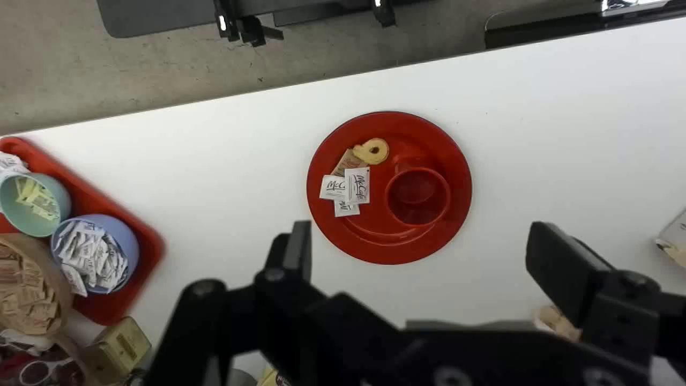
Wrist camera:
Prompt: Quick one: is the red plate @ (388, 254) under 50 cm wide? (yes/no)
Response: Yes

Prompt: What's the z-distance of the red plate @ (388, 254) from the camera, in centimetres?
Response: ~66.8 cm

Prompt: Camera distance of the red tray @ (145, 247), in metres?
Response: ~0.739 m

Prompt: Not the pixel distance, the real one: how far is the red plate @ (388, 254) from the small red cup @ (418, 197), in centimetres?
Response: ~11.4 cm

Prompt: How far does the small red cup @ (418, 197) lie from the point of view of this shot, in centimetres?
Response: ~62.9 cm

